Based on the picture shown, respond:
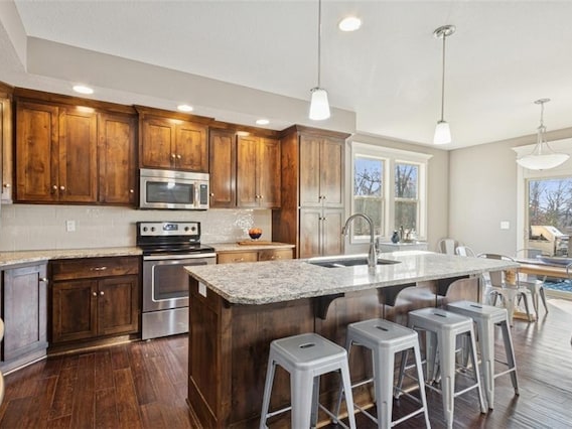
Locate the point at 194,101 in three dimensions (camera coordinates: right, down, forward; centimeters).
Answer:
(-94, -117, 328)

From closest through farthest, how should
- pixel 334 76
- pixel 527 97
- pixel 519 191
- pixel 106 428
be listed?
pixel 106 428 < pixel 334 76 < pixel 527 97 < pixel 519 191

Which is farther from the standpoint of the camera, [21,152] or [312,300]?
[21,152]

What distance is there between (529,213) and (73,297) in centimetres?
672

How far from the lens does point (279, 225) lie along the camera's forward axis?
4496 mm

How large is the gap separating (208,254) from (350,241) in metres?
2.69

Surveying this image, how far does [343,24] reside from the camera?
2.42 m

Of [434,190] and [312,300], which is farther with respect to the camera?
[434,190]

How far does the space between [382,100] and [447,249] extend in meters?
3.59

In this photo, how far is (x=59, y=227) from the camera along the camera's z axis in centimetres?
332

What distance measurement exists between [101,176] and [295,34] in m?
2.34

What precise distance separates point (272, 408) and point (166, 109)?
301 centimetres

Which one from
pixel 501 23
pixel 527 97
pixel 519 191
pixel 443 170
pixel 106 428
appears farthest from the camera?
pixel 443 170

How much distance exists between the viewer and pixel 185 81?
10.6 feet

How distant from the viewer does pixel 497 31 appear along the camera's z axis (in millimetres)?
2558

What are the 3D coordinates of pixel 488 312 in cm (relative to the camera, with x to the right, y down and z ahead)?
(140, 68, 229)

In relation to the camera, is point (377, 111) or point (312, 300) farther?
point (377, 111)

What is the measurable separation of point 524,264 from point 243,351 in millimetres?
4172

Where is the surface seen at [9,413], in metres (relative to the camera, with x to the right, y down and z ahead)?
(-1.79, 1.29, 2.01)

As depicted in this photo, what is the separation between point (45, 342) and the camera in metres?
2.76

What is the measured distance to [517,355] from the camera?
306cm

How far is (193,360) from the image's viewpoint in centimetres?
210

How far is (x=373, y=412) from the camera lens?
2119 mm
